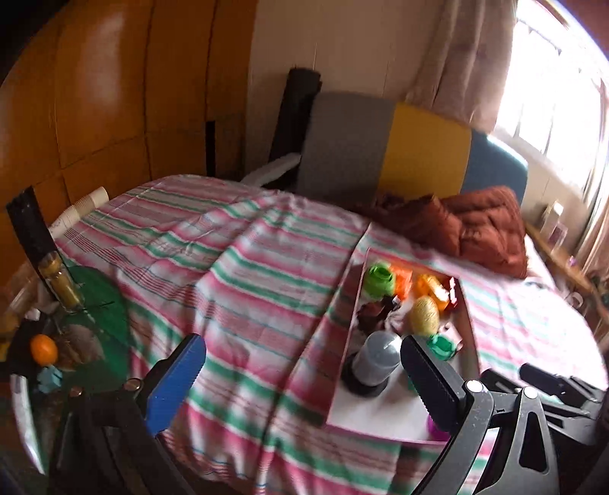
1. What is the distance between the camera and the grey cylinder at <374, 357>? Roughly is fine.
Somewhere near 20 cm.
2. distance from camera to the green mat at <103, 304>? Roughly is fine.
Roughly 27 cm.
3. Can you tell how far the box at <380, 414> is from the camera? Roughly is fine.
Depth: 21 cm.
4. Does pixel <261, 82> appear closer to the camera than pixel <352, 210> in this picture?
No.
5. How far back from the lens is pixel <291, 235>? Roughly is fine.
I'd estimate 46 cm.
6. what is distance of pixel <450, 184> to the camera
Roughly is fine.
Pixel <450, 184> sits about 84 cm away.
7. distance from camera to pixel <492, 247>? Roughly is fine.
Depth: 43 cm.
